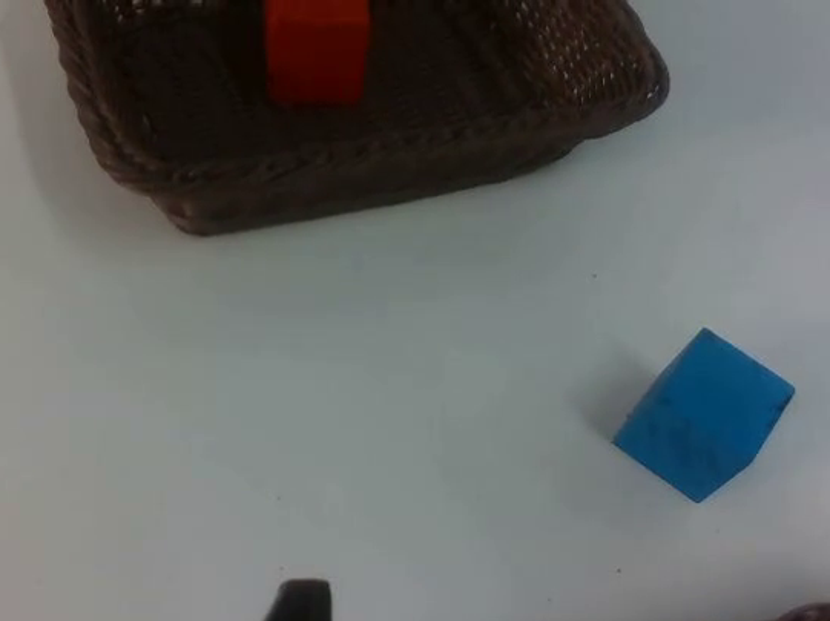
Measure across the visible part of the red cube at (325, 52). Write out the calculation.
Actual span ≈ 5.0 cm
Opposite edges: (266, 52), (365, 52)
Apparent span = 365 - 266 = 99 px
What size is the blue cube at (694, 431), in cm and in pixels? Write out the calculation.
Actual span ≈ 6.8 cm
Opposite edges: (661, 479), (748, 356)
Apparent span = sqrt((748 - 661)^2 + (479 - 356)^2) = 151 px
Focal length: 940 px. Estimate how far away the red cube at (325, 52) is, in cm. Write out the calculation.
Depth = focal length * actual span / apparent span = 940 * 5.0 / 99 = 47.5 cm
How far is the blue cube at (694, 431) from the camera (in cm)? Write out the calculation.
Depth = focal length * actual span / apparent span = 940 * 6.8 / 151 = 42.3 cm
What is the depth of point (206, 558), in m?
0.400
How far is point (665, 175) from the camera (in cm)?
54.8
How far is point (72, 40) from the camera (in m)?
0.438
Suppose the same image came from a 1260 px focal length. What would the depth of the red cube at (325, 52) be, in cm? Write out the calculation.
Depth = focal length * actual span / apparent span = 1260 * 5.0 / 99 = 63.6 cm
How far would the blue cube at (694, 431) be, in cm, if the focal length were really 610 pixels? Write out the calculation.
Depth = focal length * actual span / apparent span = 610 * 6.8 / 151 = 27.5 cm
